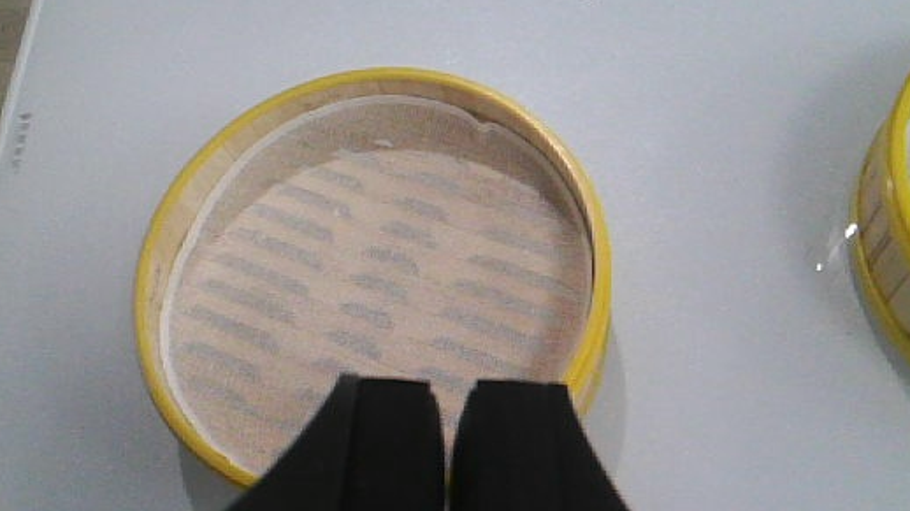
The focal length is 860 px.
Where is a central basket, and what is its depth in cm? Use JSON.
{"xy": [385, 222], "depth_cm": 45.5}
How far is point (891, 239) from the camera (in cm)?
37.7
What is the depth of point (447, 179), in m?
0.455
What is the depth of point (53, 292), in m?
0.486
